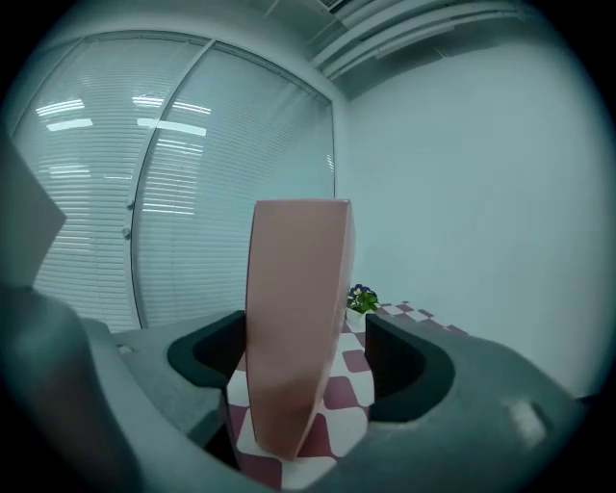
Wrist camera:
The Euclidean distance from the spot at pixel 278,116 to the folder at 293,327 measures 105 cm.
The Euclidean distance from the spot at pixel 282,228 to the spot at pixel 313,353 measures 7 cm.
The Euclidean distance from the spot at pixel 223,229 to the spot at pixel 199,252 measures 14 cm.
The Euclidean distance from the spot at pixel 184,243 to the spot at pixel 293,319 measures 64 cm.
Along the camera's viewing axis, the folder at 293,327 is 7 cm out.
